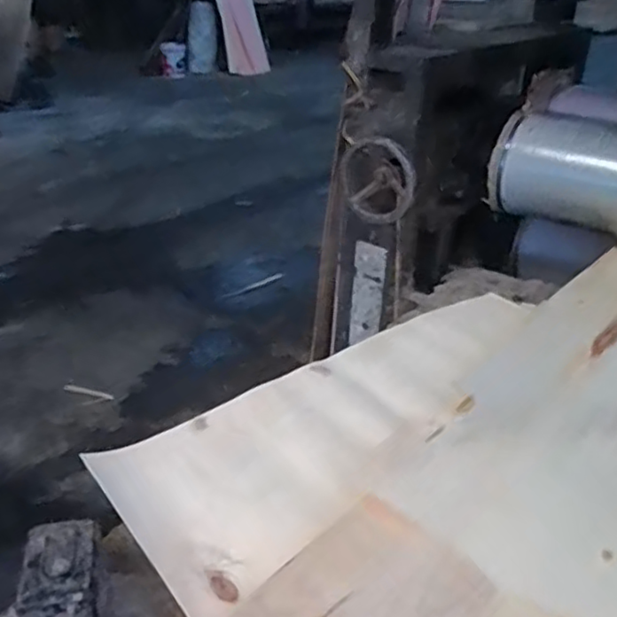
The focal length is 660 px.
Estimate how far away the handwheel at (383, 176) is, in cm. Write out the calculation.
Endpoints: (378, 135), (378, 225)
Actual size ≈ 17.0 cm
Apparent size = 225 − 135 = 90 px
Depth = focal length × actual size / apparent size = 660 × 17.0 / 90 = 124.7 cm
